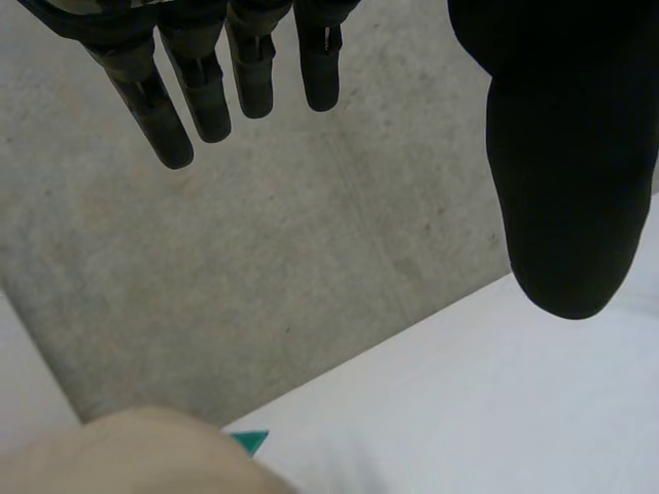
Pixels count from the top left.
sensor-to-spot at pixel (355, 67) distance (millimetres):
699
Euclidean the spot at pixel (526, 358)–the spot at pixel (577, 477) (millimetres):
184
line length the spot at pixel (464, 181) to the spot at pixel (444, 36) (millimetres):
265
